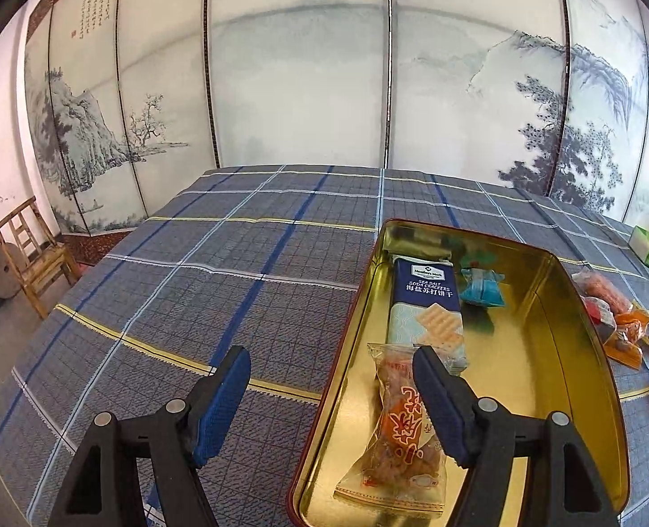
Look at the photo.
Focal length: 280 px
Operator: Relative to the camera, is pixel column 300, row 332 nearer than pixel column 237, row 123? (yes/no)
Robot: yes
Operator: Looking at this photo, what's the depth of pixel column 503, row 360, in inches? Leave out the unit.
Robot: 6.6
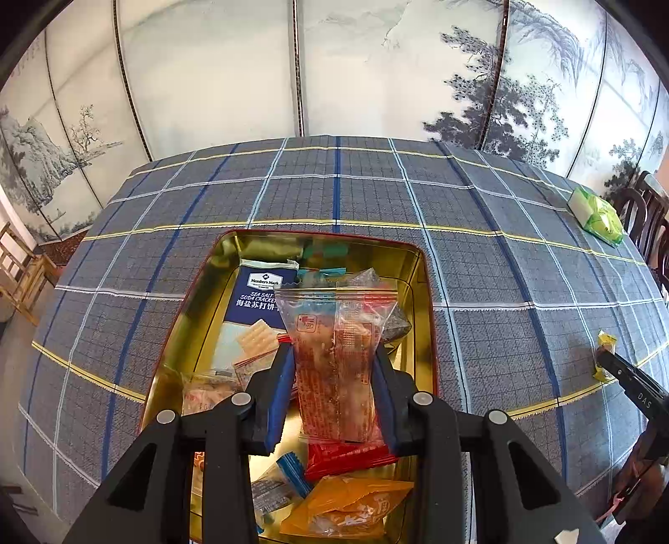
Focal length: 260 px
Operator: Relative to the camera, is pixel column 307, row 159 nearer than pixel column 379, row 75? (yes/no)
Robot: yes
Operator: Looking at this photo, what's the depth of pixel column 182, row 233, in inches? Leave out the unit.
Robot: 11.3
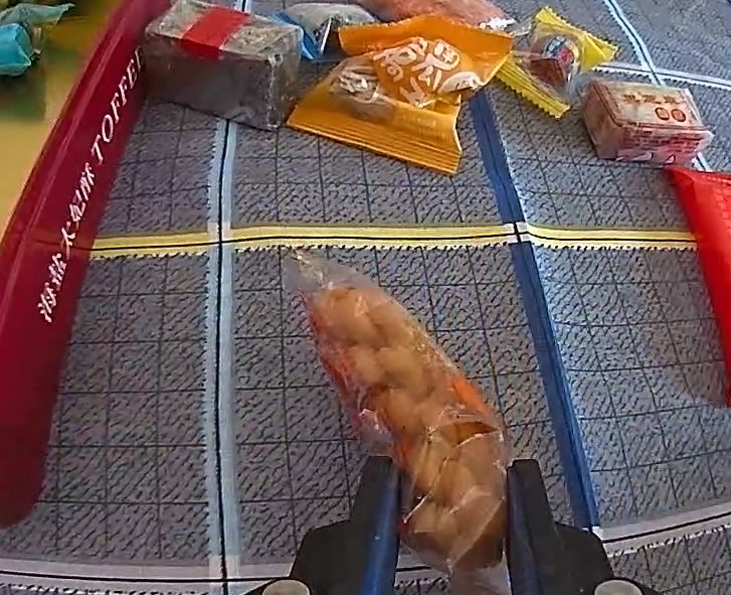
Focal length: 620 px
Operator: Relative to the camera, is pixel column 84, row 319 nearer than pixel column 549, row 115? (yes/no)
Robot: yes
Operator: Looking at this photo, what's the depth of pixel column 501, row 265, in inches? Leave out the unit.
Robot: 8.3
